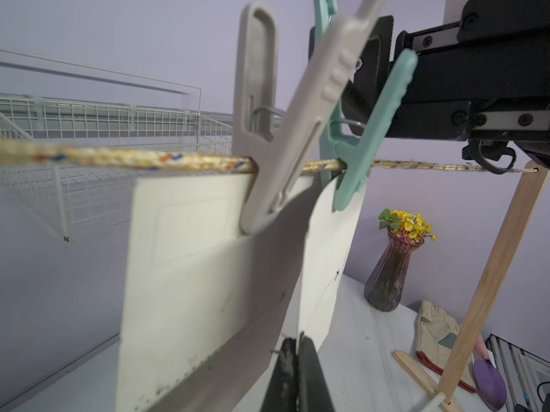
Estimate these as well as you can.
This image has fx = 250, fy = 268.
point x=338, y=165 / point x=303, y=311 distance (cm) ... 5.8
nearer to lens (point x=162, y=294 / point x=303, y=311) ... point x=162, y=294
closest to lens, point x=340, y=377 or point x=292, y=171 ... point x=292, y=171
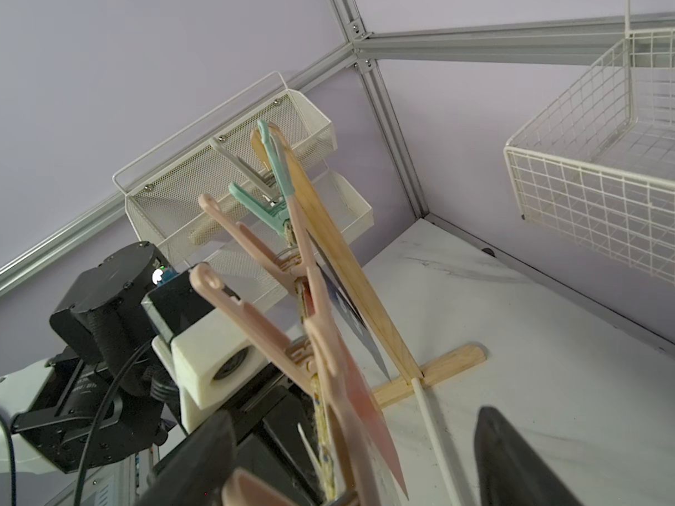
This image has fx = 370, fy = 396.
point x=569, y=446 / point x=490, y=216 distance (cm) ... 35.6
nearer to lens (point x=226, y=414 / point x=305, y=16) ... point x=226, y=414
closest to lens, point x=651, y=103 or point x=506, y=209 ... point x=651, y=103
